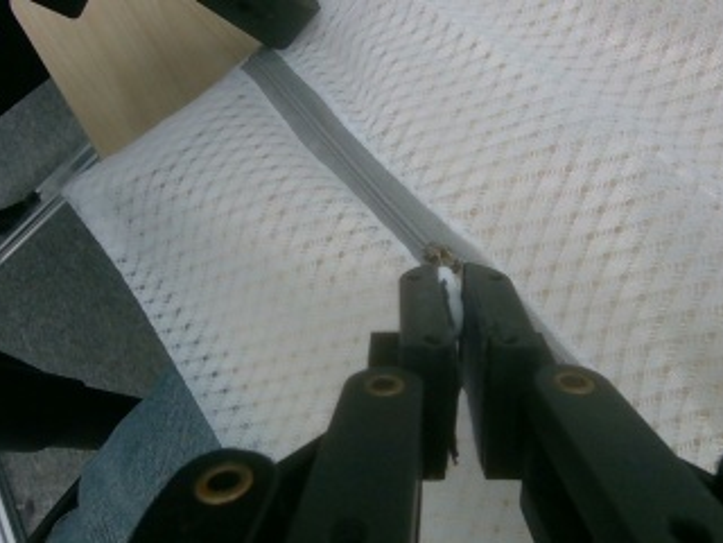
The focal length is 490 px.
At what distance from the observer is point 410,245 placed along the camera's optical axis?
16.4cm

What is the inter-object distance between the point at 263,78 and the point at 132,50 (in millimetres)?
84

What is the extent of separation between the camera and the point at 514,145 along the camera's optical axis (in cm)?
16.0

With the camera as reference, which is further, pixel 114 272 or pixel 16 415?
pixel 114 272

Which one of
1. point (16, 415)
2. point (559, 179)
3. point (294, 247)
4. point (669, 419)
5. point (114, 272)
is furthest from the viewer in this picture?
point (114, 272)

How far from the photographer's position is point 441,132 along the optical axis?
17.1cm

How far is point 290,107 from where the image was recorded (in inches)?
7.60

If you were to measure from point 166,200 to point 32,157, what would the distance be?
4.233ft

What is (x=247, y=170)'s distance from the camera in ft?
0.63

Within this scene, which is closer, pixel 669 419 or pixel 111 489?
pixel 669 419

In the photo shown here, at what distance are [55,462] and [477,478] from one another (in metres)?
1.16

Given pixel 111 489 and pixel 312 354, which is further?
pixel 111 489

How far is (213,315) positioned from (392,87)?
0.350 ft

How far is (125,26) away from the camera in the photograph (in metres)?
0.25

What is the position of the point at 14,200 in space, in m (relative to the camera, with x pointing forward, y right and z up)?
(1.236, -0.817, 0.169)

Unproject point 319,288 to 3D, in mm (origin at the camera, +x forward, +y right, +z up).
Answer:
(172, -14, -6)

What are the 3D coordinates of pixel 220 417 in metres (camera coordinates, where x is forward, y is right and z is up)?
(0.171, -0.047, -0.049)

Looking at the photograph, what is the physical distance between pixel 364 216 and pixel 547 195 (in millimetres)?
62

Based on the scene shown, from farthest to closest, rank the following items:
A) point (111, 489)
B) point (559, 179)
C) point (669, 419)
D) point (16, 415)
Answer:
point (16, 415) > point (111, 489) > point (559, 179) > point (669, 419)

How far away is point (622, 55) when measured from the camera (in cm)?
15.4

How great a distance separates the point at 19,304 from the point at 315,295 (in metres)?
1.21

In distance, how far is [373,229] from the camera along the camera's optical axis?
0.17 metres

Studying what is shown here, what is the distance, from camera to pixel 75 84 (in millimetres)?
250
